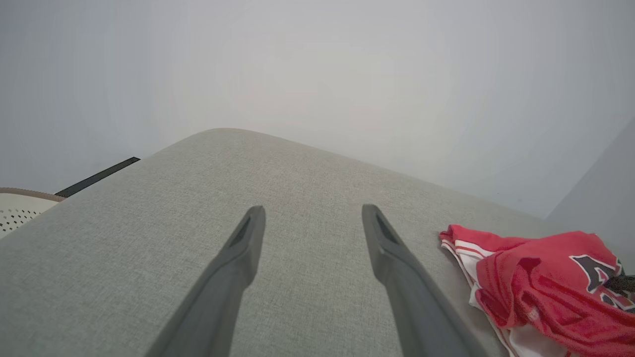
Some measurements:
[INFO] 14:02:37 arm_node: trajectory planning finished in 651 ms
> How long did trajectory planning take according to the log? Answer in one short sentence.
Trajectory planning took 651 ms.
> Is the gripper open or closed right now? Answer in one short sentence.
The gripper is open.
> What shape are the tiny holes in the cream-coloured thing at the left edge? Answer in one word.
Round
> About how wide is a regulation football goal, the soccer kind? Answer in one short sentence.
A regulation soccer goal is about 7.32 metres wide.
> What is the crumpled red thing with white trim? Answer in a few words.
A piece of clothing
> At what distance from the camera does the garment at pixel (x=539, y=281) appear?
20.6cm
